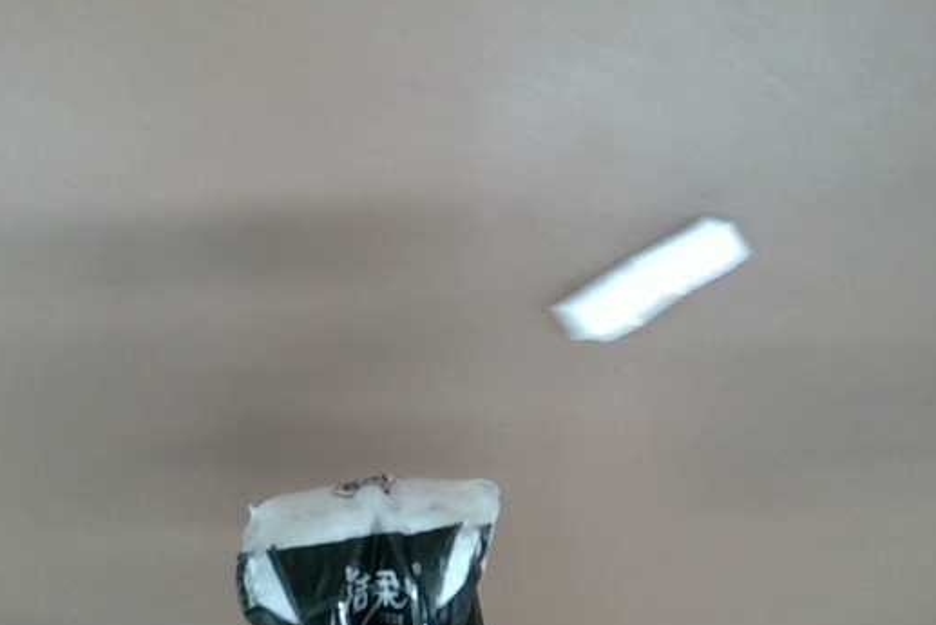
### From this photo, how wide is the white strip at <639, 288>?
1.0 inches

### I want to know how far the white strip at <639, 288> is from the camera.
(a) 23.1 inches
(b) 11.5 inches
(b) 11.5 inches

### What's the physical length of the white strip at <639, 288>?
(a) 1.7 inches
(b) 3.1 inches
(b) 3.1 inches

